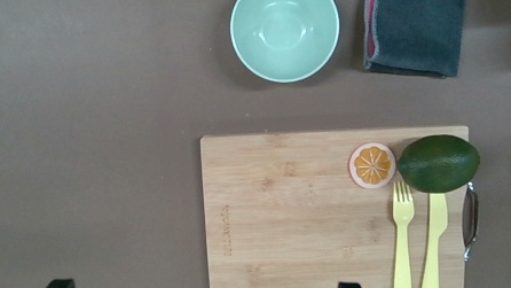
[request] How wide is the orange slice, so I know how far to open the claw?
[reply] About 55 mm
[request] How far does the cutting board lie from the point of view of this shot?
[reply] About 568 mm
